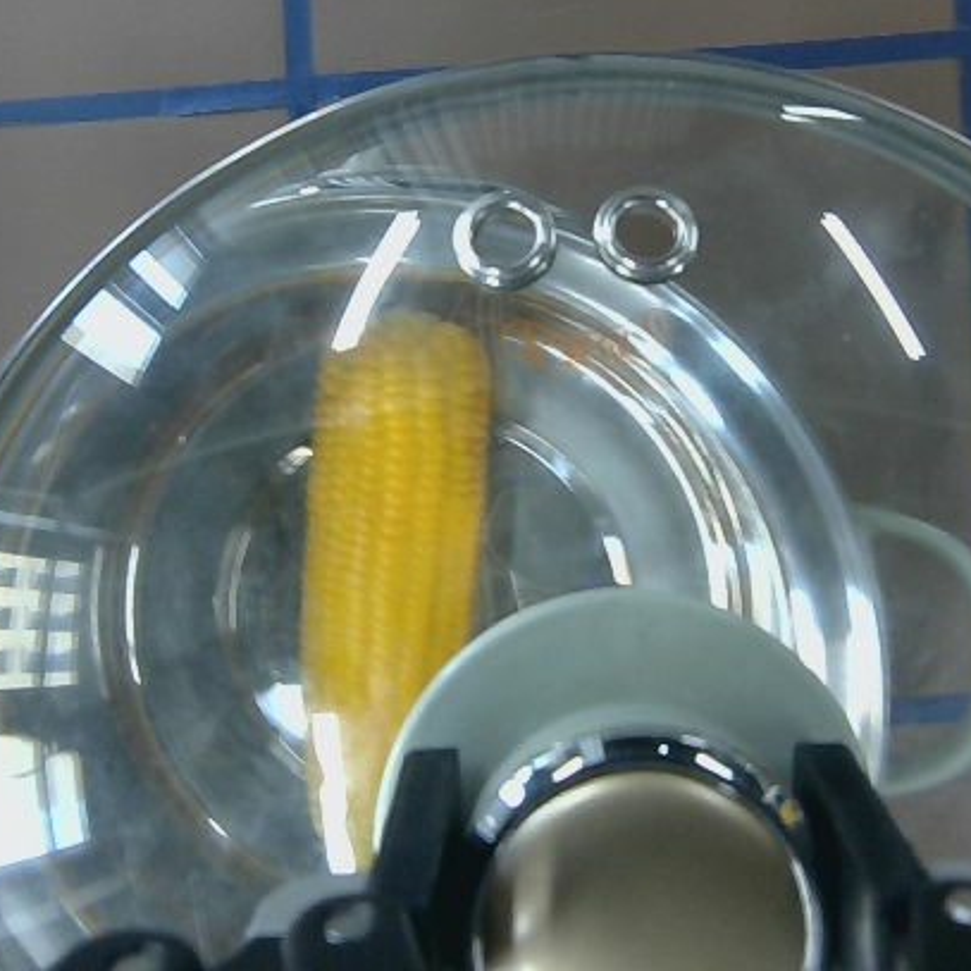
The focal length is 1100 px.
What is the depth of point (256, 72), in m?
0.400
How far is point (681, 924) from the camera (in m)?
0.126
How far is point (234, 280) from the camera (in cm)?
21.3
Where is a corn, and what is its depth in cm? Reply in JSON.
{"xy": [401, 404], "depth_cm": 22.8}
